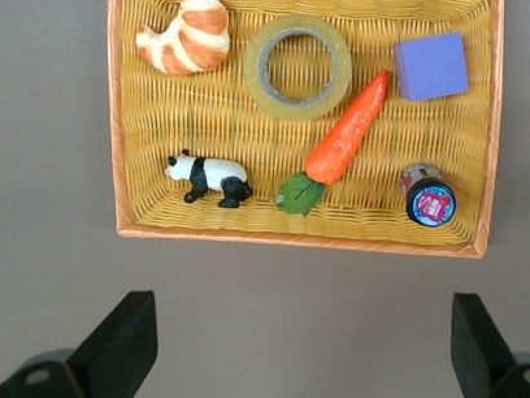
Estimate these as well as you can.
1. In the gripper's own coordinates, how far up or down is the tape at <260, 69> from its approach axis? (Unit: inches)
up by 3.8 in
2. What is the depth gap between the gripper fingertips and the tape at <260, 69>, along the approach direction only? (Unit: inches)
14.7 in
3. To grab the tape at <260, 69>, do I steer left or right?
left
